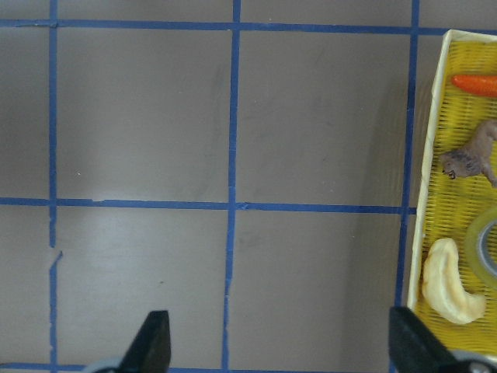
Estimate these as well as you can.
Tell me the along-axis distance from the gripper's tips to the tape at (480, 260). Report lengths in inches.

11.8

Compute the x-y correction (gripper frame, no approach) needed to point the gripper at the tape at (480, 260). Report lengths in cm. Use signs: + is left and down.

(-28.2, 6.7)

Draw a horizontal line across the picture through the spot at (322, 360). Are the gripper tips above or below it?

above

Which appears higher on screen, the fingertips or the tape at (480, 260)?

the tape at (480, 260)

